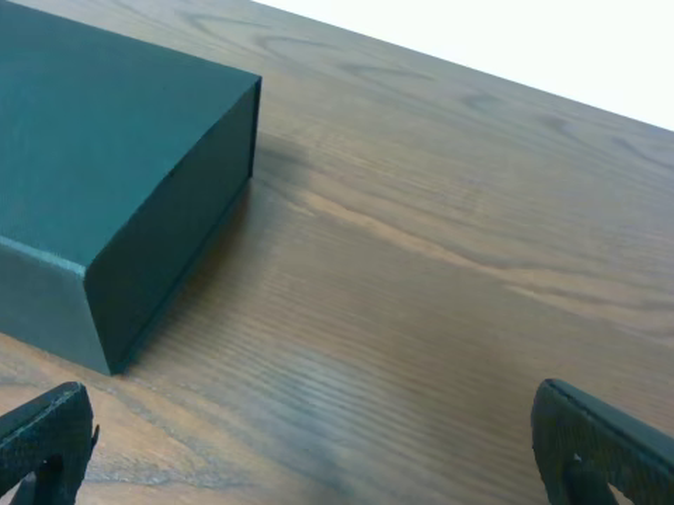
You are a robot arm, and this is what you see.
The difference in camera distance, pixel (493, 185) minus pixel (365, 295), is 108 millimetres.
The vector from pixel (365, 295) to pixel (493, 185) has a length of 178 millimetres.
Relative to the camera, pixel (44, 124) sits at a depth of 207 millimetres.
